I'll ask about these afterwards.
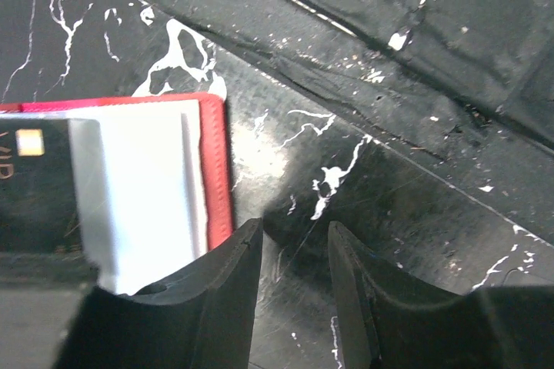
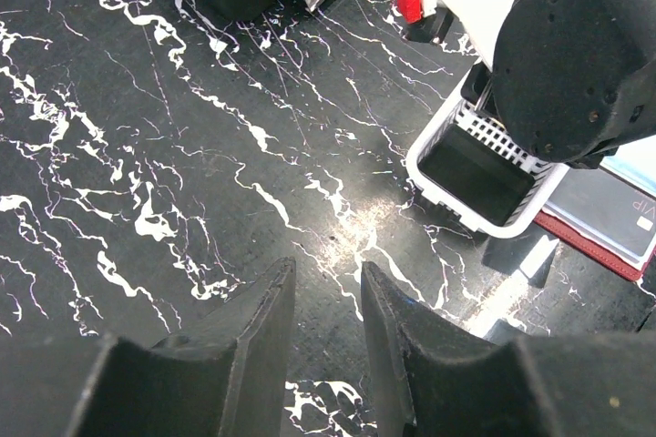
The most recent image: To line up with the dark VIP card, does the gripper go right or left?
Right.
